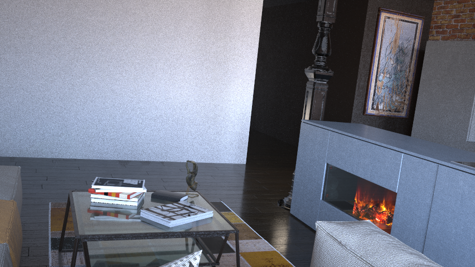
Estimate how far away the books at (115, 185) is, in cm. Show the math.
Opposite edges: (92, 183), (144, 186)
True span ~ 29.3 cm
Apparent span = sqrt((144 - 92)**2 + (186 - 183)**2) = 52 px
Focal length ~ 490 px
Distance = focal length * true span / apparent span = 490 * 29.3 / 52 = 276.1 cm
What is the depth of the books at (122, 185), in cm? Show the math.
Opposite edges: (91, 185), (146, 188)
True span ~ 30.4 cm
Apparent span = sqrt((146 - 91)**2 + (188 - 185)**2) = 55 px
Distance = focal length * true span / apparent span = 490 * 30.4 / 55 = 270.8 cm
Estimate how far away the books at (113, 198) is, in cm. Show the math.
Opposite edges: (90, 197), (144, 197)
True span ~ 29.8 cm
Apparent span = 144 - 90 = 54 px
Distance = focal length * true span / apparent span = 490 * 29.8 / 54 = 270.4 cm
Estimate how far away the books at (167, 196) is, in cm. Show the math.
Opposite edges: (151, 195), (187, 197)
True span ~ 21.7 cm
Apparent span = sqrt((187 - 151)**2 + (197 - 195)**2) = 36 px
Distance = focal length * true span / apparent span = 490 * 21.7 / 36 = 295.4 cm
